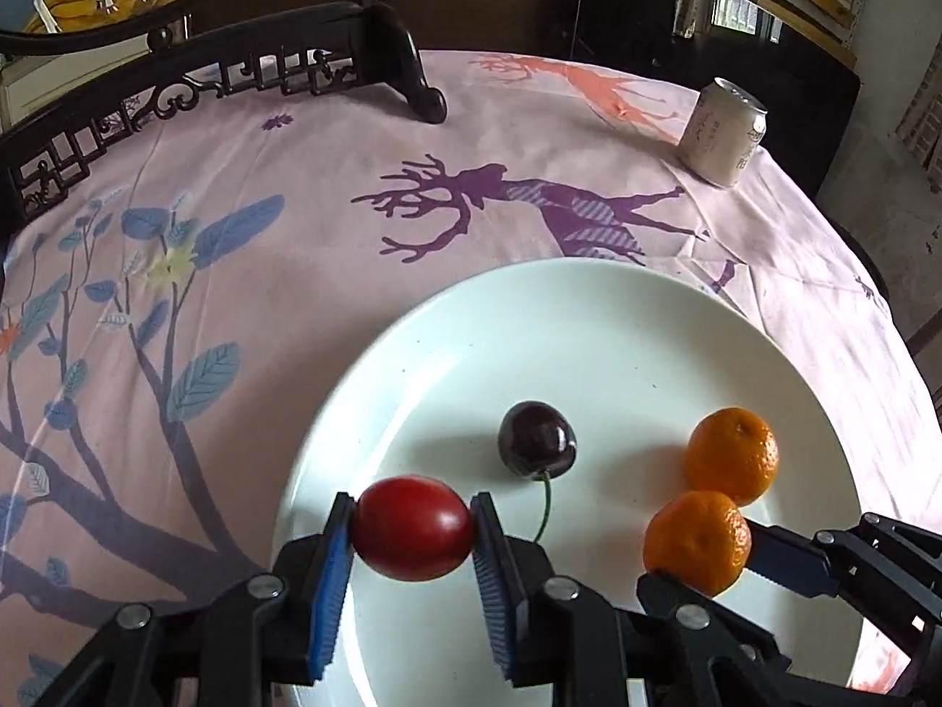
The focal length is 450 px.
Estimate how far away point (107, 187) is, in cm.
25.8
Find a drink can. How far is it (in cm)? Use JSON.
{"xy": [726, 129], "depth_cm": 24.4}
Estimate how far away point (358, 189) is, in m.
0.24
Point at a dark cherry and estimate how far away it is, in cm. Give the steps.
Pixel: (537, 438)
Edges: (537, 401), (537, 479)
Size in pixels = 479 - 401 = 78 px
Actual size ≈ 2.6 cm
Depth = focal length × actual size / size in pixels = 450 × 2.6 / 78 = 15.0 cm
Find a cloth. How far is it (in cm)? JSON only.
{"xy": [87, 449], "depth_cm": 16.6}
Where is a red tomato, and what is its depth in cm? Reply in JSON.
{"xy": [412, 530], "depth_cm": 10.2}
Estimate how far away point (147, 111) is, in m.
0.24
